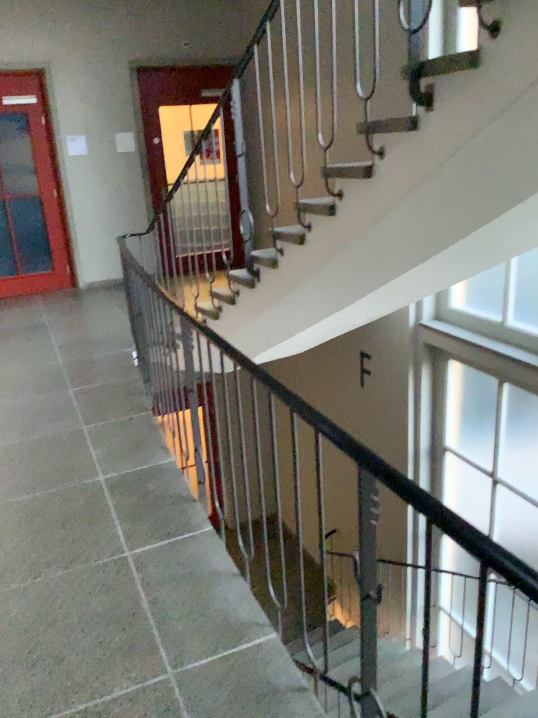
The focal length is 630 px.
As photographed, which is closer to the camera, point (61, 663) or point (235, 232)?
point (61, 663)

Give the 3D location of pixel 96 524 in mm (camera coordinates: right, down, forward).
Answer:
(-760, 730, 2765)

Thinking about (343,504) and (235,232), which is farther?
(235,232)

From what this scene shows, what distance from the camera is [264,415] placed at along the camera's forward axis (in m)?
1.82

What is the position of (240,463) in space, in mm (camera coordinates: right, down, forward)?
(-94, 348, 2103)

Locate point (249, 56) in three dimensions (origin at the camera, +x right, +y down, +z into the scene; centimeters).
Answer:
(-9, -147, 300)

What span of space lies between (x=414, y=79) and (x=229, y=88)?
61.8 inches

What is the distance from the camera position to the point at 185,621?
2.17 m

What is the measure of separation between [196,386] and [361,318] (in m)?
1.64

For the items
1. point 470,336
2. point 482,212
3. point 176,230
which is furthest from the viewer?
point 470,336

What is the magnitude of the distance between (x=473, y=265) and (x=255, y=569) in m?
1.83

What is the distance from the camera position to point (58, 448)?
352cm

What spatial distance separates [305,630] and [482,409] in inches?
137

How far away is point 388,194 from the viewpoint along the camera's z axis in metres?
2.35

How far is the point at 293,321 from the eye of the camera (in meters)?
3.69

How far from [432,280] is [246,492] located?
1770 mm

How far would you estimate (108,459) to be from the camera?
3.35 metres

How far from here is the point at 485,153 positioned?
1.97 metres

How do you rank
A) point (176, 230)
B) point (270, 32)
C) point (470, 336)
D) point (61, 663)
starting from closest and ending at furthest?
point (61, 663)
point (270, 32)
point (176, 230)
point (470, 336)

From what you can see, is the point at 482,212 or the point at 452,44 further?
the point at 482,212

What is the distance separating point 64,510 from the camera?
9.48 ft

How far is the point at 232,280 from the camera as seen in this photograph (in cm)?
377

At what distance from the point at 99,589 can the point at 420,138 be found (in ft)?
6.53
